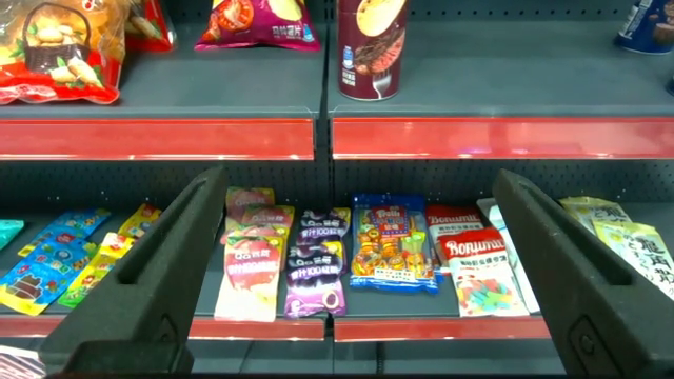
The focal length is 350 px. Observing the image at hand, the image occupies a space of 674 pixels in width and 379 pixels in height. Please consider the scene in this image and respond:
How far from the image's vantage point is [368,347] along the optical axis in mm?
976

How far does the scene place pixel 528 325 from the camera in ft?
2.05

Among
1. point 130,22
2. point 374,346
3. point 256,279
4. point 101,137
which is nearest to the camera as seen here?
point 101,137

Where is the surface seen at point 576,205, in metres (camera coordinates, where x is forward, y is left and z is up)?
(0.806, -0.560, -0.021)

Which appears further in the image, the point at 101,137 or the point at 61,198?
the point at 61,198

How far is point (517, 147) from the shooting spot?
1.093 feet

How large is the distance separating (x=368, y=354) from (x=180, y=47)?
2.858ft

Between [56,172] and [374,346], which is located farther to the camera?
[374,346]

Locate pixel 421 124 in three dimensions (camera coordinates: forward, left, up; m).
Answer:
(0.325, -0.078, 0.068)

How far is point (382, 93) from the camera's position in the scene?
1.128ft

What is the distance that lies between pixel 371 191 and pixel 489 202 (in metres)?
0.27

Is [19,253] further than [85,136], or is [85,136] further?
[19,253]

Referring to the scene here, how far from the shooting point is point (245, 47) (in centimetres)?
47.6

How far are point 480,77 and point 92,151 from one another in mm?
422

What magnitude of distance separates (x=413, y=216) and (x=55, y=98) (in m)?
0.62

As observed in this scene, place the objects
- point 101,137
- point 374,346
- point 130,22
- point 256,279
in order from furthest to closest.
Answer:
point 374,346 > point 256,279 > point 130,22 > point 101,137

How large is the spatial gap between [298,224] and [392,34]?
0.53 m

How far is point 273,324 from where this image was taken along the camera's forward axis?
61.0 centimetres

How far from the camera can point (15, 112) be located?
34.6 centimetres

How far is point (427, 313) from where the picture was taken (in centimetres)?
62.3

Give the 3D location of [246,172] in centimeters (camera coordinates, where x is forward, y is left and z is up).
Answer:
(75.6, 20.5, 5.4)

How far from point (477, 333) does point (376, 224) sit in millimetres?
276

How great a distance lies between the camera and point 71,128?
0.34 m
